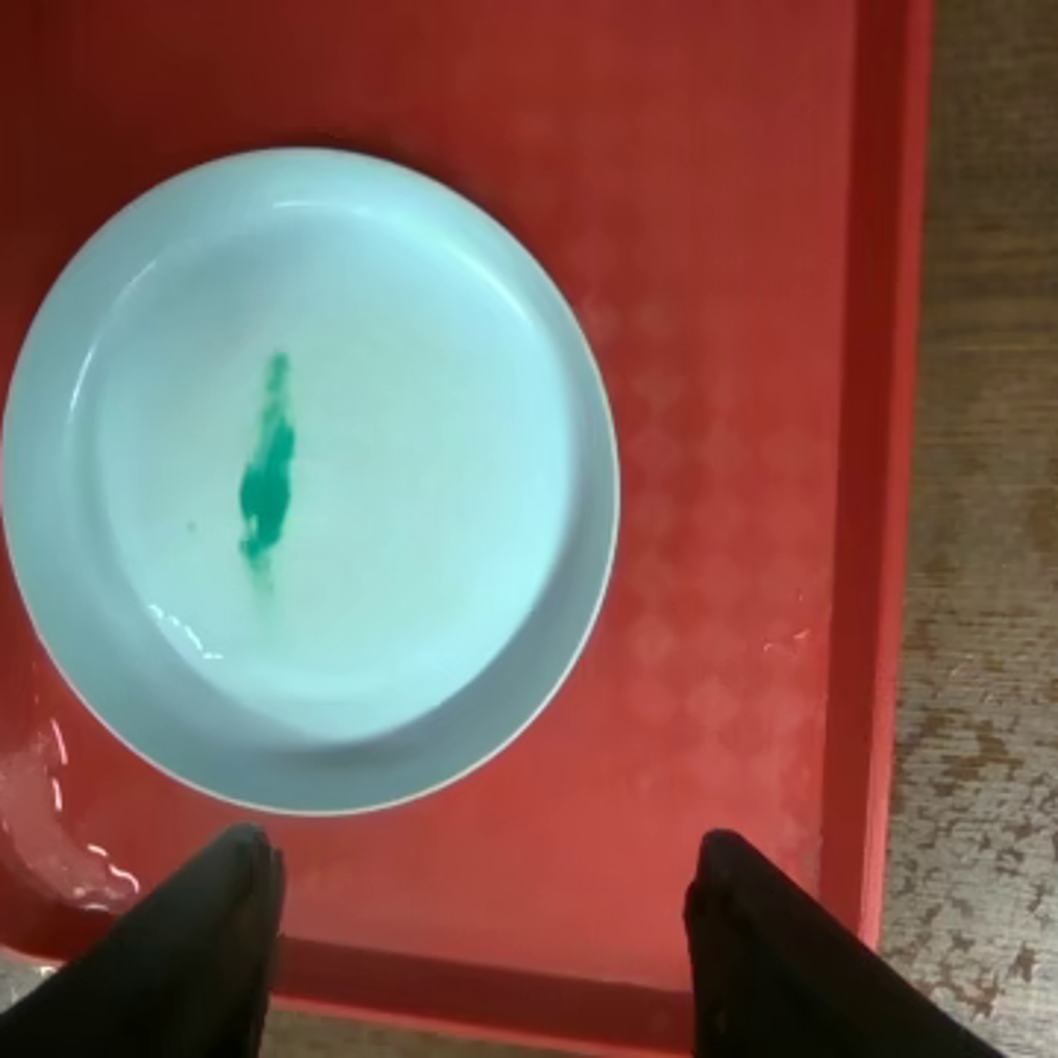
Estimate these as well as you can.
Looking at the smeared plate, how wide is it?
roughly 18.9 centimeters
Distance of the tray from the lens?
roughly 25.5 centimeters
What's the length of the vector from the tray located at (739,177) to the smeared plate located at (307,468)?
roughly 14.7 centimeters
